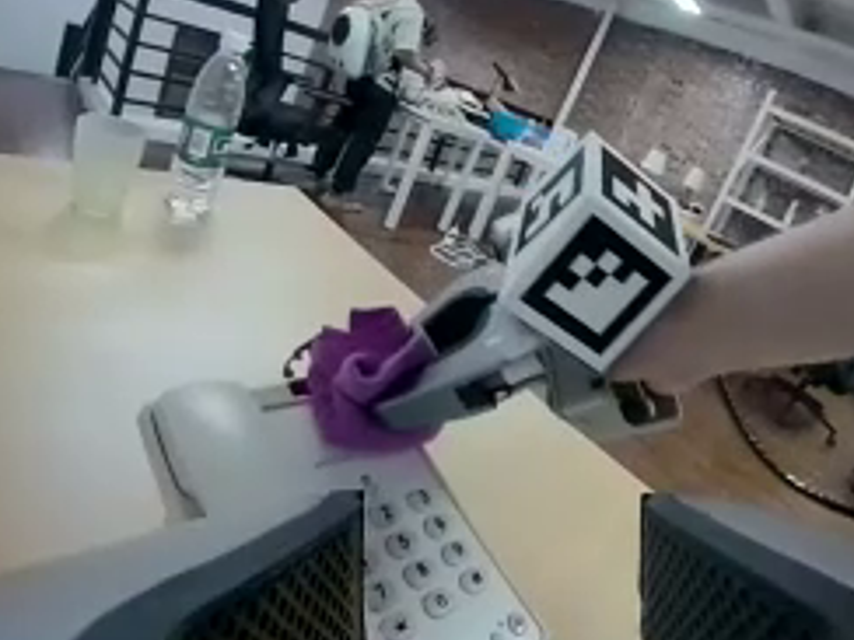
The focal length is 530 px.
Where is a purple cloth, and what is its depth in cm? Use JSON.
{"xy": [358, 361], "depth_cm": 28.6}
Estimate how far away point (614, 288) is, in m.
0.23
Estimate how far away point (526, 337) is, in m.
0.26
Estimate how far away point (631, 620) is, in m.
0.32
